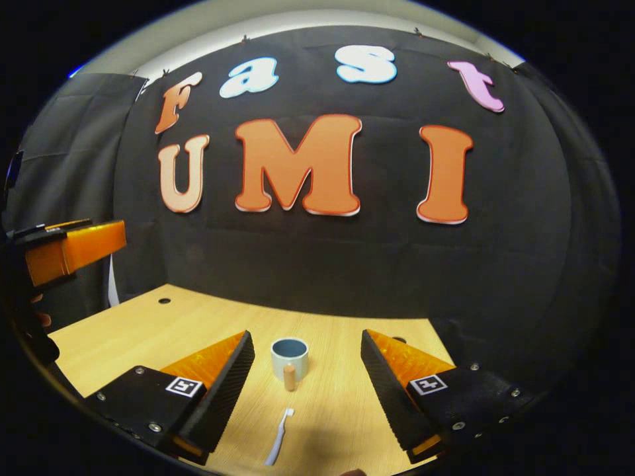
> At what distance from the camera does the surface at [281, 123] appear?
About 0.520 m.
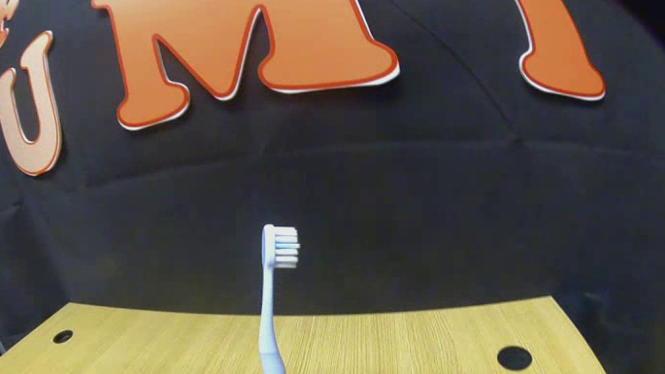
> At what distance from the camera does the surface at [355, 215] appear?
About 0.379 m.
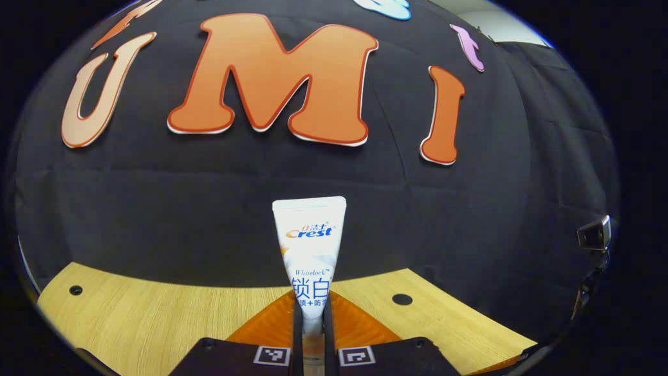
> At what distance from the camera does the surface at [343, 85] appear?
About 0.362 m.
